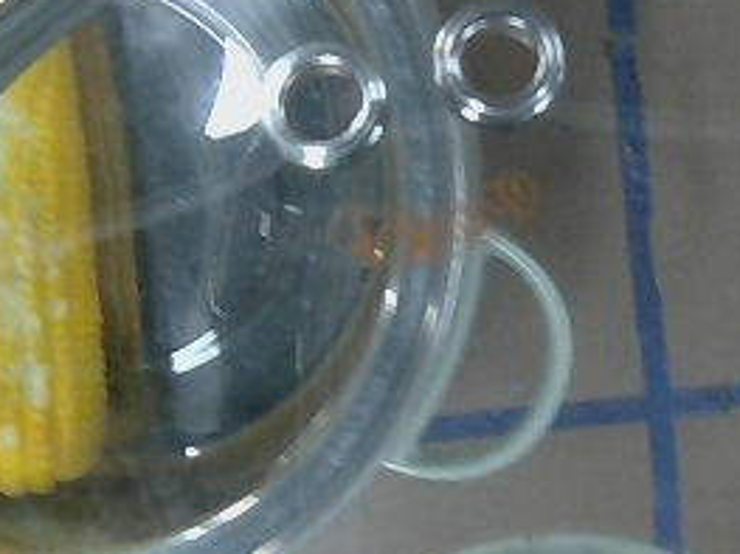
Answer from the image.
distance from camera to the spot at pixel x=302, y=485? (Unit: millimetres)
Somewhere near 335 millimetres.
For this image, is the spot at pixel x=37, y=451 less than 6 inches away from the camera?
no
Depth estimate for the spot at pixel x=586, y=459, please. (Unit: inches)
It's 17.9 inches away.
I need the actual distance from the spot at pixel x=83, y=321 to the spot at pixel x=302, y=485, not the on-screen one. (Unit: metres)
About 0.076 metres, straight-line.
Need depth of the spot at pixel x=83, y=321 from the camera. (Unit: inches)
That's 14.1 inches.
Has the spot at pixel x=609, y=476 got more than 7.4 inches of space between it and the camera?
yes
